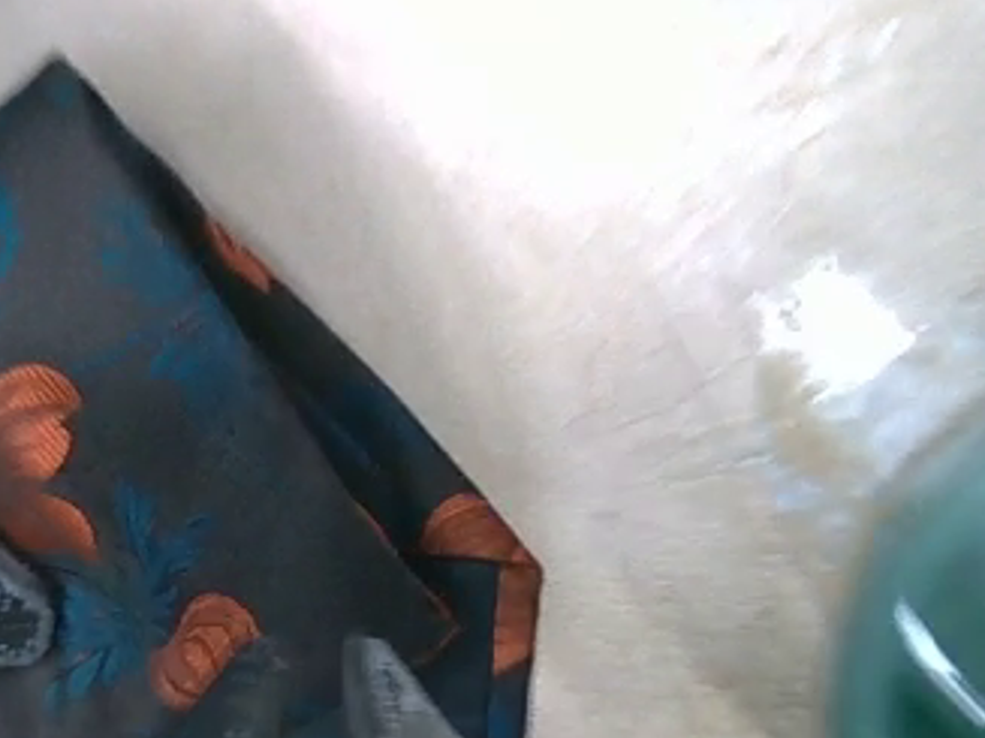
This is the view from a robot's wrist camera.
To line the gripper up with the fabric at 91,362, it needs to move 2.8 centimetres to the left.
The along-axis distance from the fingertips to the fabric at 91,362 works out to 3.1 centimetres.
